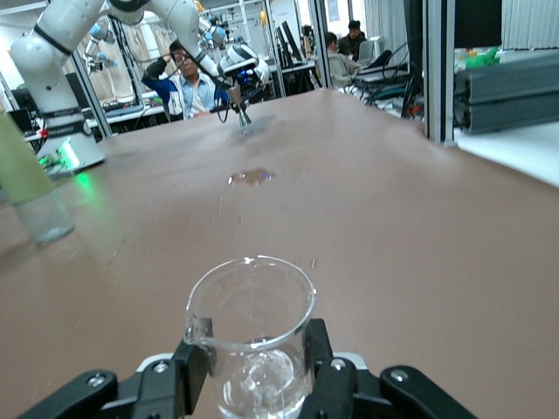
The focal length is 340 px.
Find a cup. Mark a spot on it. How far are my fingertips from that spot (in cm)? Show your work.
Where the fingertips would meet: at (259, 333), depth ≈ 16.4 cm
Cup: at (251, 327), depth ≈ 17.3 cm
Ahead = object depth − fingertip depth = 17.3 − 16.4 = 0.9 cm
Right of the fingertips ≈ -0.4 cm
Down from the fingertips ≈ 0.0 cm
Distance = √(ahead² + right² + down²) = √(0.9² + (-0.4)² + 0.0²) = 1.0 cm
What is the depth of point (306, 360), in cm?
14.1
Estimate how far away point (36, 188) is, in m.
0.580
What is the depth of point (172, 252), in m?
0.490
